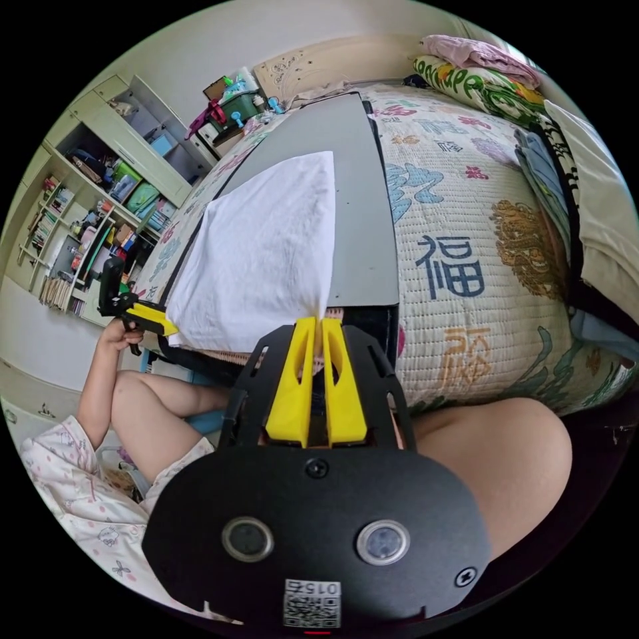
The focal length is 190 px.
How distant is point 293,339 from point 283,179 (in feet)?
1.070

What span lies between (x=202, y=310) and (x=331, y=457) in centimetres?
28.3

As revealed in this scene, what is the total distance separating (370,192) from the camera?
8.99 inches

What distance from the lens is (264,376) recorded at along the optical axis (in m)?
0.080

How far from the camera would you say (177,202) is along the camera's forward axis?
1.761 meters

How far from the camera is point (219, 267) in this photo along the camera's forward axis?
0.268m

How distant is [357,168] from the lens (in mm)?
252

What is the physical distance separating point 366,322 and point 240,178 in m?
0.599

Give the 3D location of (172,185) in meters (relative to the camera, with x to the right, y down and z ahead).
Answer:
(-1.888, -1.847, 1.589)

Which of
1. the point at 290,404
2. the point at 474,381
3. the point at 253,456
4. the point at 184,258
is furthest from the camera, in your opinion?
the point at 184,258

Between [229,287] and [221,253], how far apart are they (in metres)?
0.086

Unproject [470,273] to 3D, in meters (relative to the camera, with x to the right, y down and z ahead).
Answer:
(0.183, -0.061, 0.171)

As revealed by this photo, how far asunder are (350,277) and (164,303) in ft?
1.480

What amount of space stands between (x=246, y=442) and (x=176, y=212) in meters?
2.976

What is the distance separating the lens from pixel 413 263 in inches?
7.85

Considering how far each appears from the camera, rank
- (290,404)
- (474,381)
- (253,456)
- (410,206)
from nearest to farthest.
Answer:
(253,456) → (290,404) → (474,381) → (410,206)

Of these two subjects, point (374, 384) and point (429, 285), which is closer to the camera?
point (374, 384)

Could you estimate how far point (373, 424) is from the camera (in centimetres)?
6.1

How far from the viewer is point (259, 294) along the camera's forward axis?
0.221m

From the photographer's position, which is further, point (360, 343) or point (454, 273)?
point (454, 273)

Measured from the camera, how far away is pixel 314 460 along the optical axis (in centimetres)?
4.7

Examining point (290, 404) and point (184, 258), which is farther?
point (184, 258)

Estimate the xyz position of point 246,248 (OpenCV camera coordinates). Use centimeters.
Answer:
(-10.3, -11.6, 25.6)
